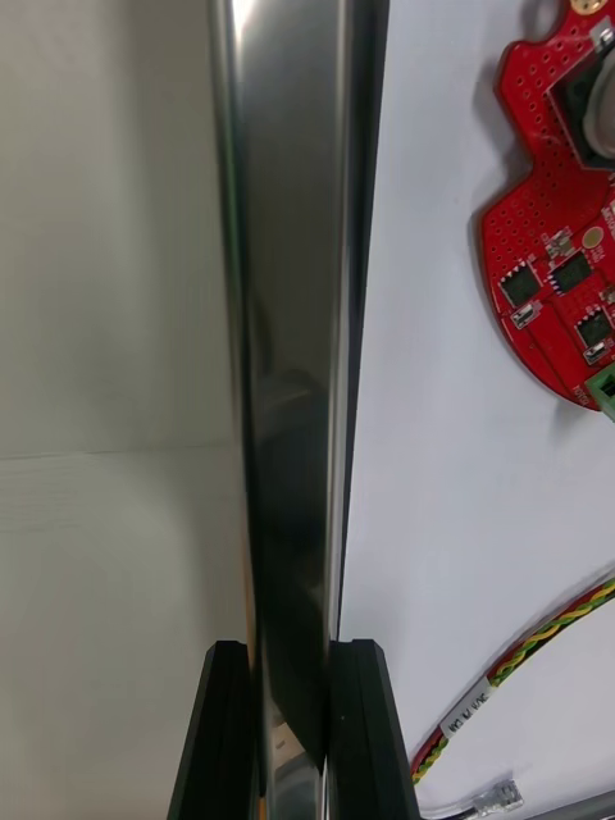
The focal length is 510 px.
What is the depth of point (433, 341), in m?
0.10
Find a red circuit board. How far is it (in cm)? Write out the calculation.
Location: (550, 282)
Edge pixels: (545, 37), (545, 386)
Span in pixels = 386 - 37 = 349 px
True span ~ 6.6 cm
Depth = focal length * true span / span in pixels = 510 * 6.6 / 349 = 9.6 cm
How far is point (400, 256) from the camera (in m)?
0.10
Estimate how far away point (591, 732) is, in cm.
20.2
